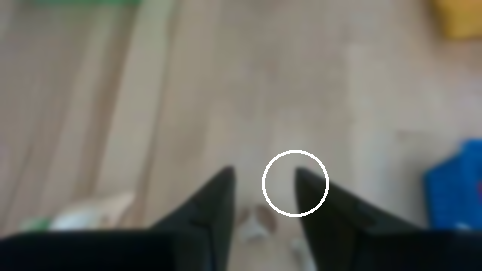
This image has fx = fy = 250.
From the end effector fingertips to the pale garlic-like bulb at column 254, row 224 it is 12 centimetres.
